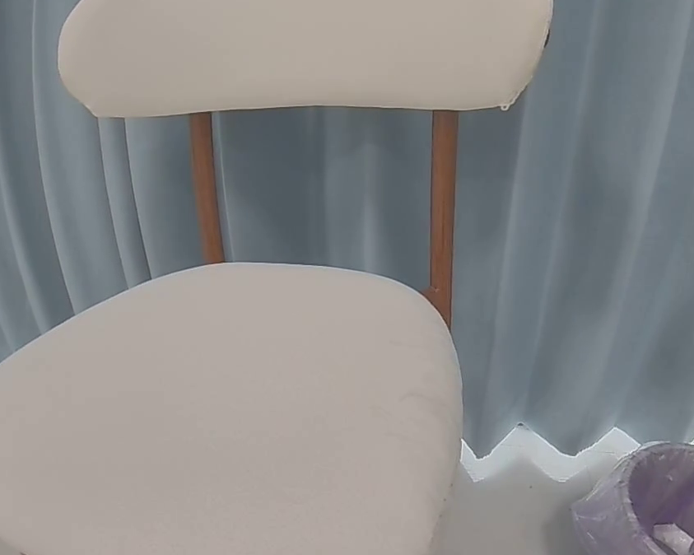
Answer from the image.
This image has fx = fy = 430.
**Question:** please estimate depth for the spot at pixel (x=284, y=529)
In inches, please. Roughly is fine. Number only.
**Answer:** 8

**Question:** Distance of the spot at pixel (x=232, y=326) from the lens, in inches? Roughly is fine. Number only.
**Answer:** 16

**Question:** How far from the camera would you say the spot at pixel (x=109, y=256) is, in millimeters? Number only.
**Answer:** 798

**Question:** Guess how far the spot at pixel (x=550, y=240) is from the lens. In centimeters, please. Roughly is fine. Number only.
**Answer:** 60

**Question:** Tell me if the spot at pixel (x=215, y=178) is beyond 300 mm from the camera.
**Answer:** yes

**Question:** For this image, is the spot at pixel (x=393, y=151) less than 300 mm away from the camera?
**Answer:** no

